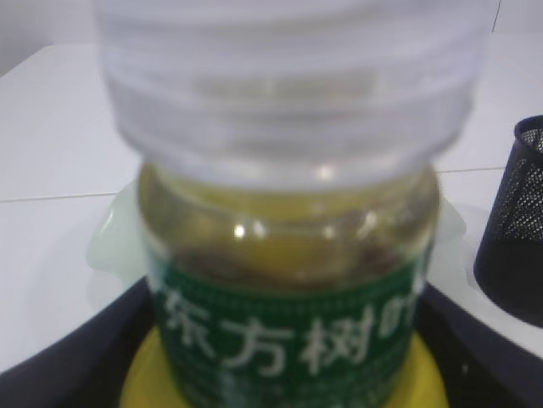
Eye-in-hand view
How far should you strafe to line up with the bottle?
right by 14 millimetres

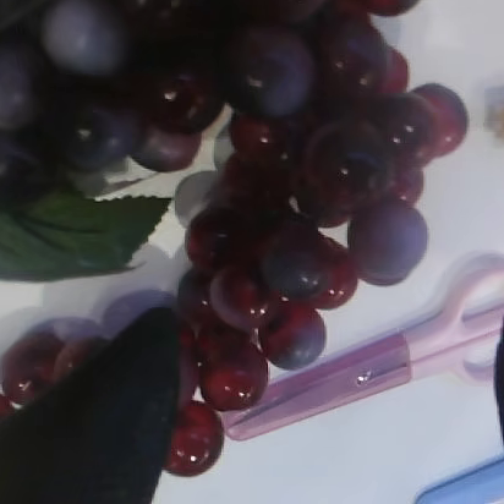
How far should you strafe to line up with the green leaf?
left by 57 millimetres

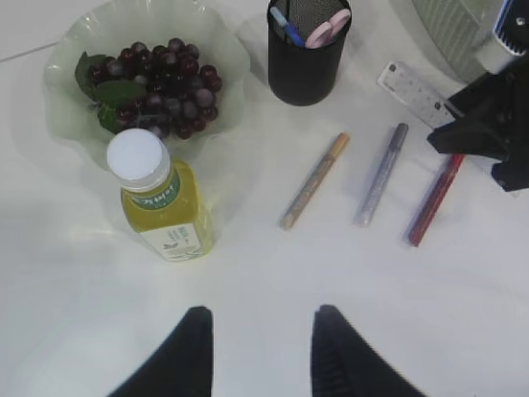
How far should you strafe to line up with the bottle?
left by 72 millimetres

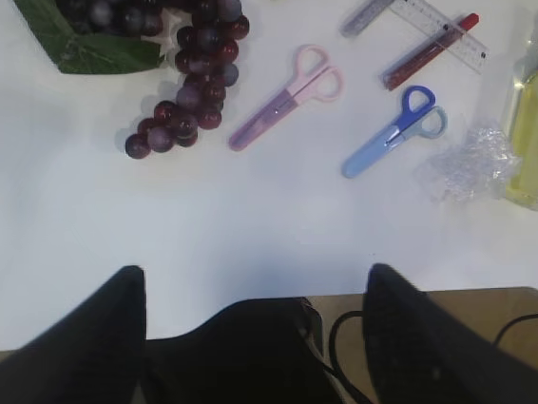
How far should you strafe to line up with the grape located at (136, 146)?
left by 80 millimetres

